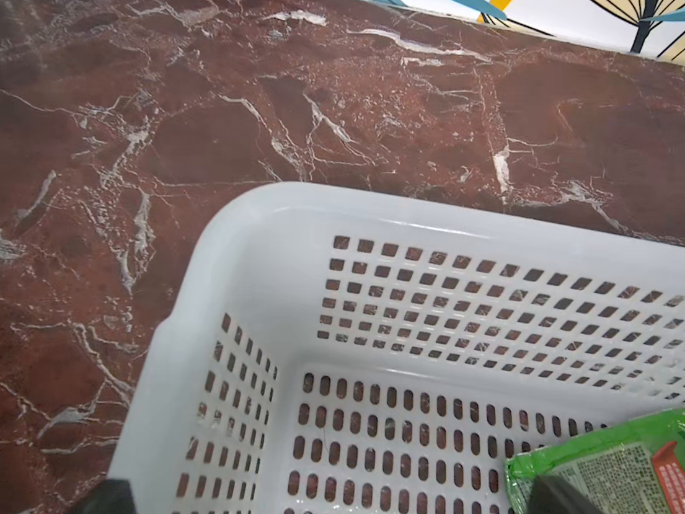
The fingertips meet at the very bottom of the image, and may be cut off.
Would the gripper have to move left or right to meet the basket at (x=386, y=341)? Confirmed: right.
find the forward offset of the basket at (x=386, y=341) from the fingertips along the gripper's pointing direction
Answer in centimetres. Still 11.9 centimetres.
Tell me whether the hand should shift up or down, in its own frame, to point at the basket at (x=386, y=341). It's down.
